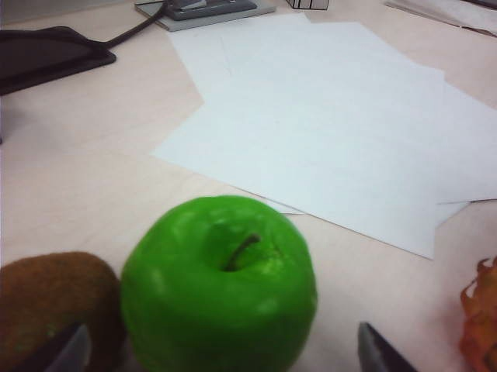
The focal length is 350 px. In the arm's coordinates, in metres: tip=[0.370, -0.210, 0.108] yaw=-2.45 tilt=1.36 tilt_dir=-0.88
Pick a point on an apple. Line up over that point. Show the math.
Apple: at (220, 297)
Going straight down, the gripper lands at: (223, 367)
Offset right in the picture: about -0.002 m
Offset up in the picture: about 0.018 m
Picture right, in the arm's axes = (cos(yaw), sin(yaw)) = (cos(-2.45), sin(-2.45)) = (-0.770, -0.638)
Picture up, in the arm's axes = (-sin(yaw), cos(yaw)) = (0.638, -0.770)
Move = offset right * picture right + offset up * picture up = -0.002 * (-0.770, -0.638) + 0.018 * (0.638, -0.770) = (0.013, -0.013) m
Target = tip + move = (0.370, -0.210) + (0.013, -0.013) = (0.383, -0.223) m
Length of the move = sqrt(0.013^2 + (-0.013)^2) = 0.018 m
Lined up to begin with (within 0.02 m)? 0.018 < 0.02, so yes
